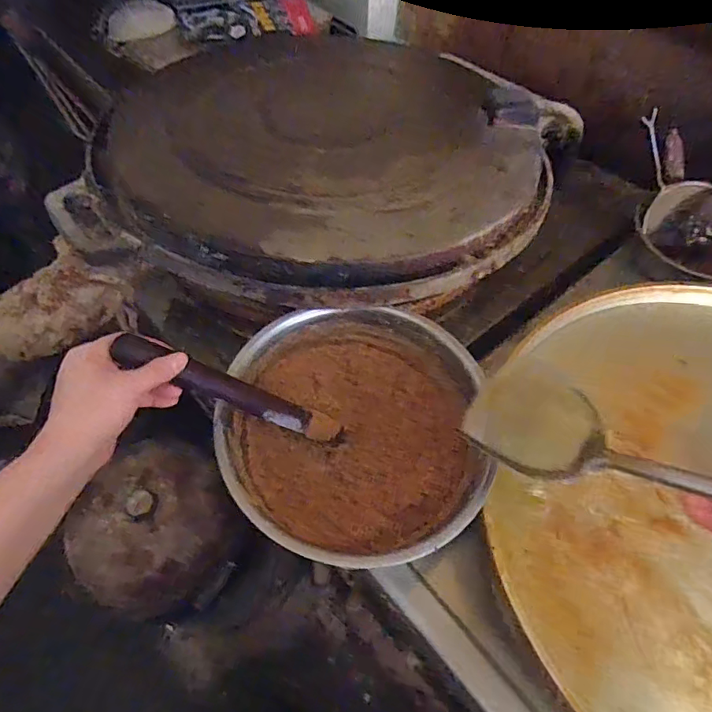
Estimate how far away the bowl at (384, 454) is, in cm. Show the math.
Opposite edges: (217, 464), (495, 464)
True size ≈ 28.4 cm
Apparent size = 495 - 217 = 278 px
Focal length ≈ 500 px
Depth = focal length × true size / apparent size = 500 × 28.4 / 278 = 51.1 cm
